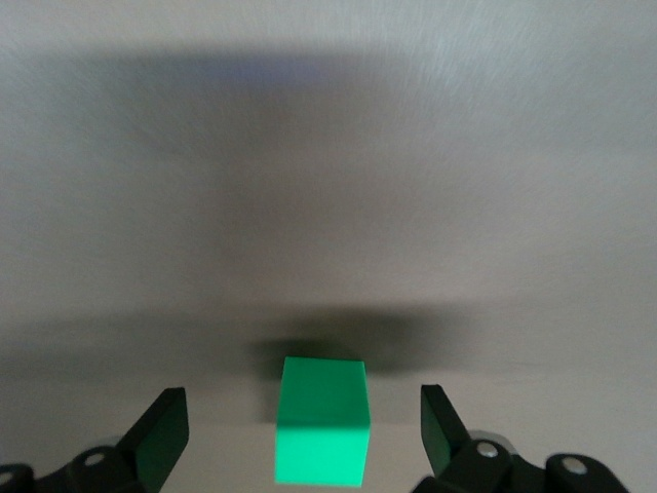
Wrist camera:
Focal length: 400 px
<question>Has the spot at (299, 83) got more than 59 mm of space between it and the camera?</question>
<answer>yes</answer>
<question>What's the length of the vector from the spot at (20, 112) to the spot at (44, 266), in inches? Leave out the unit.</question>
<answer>2.4</answer>
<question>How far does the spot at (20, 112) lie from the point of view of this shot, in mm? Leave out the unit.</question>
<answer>136</answer>
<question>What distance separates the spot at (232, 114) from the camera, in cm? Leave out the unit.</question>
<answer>13.6</answer>
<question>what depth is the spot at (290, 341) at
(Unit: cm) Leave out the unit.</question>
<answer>17.4</answer>
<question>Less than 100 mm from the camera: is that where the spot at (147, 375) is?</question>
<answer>no</answer>
